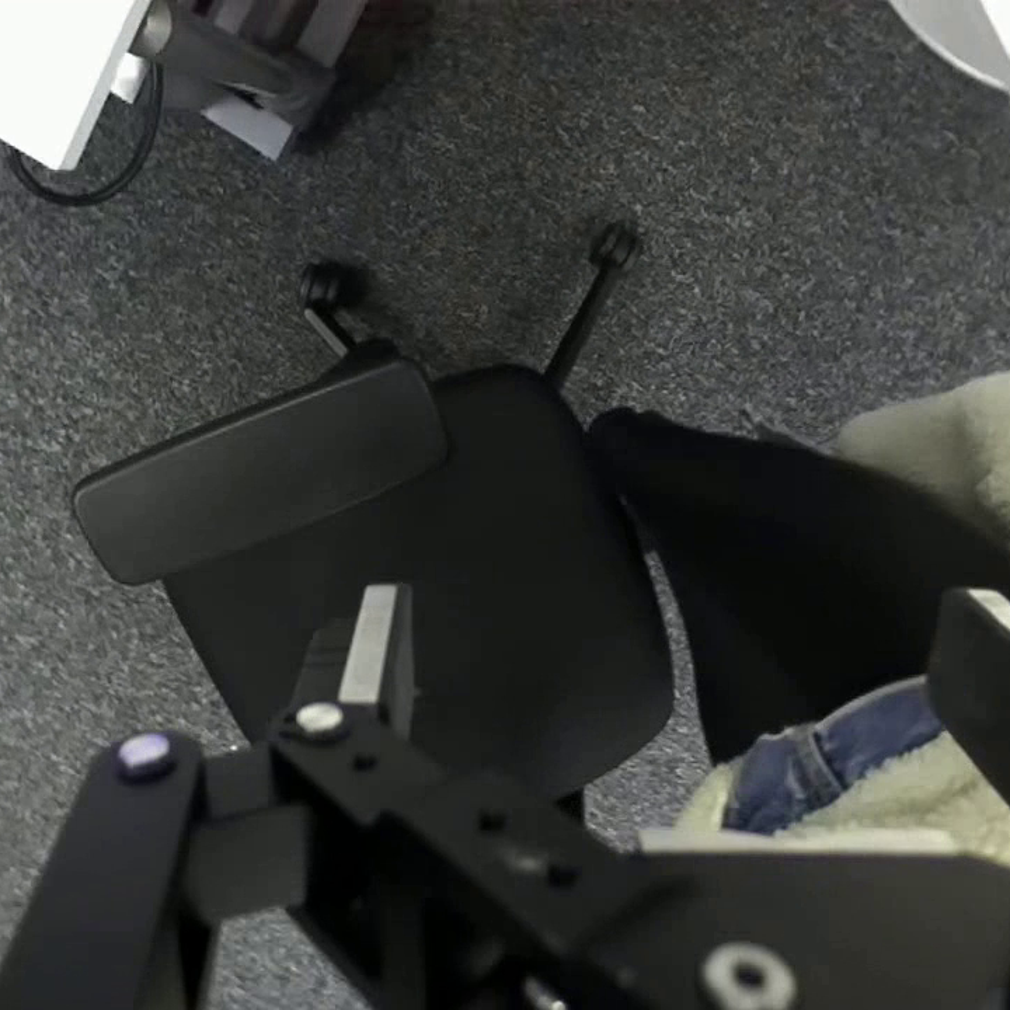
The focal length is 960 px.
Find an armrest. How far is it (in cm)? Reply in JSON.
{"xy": [264, 472], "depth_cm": 59.5}
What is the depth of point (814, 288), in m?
1.284
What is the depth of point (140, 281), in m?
1.272
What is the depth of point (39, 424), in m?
1.337
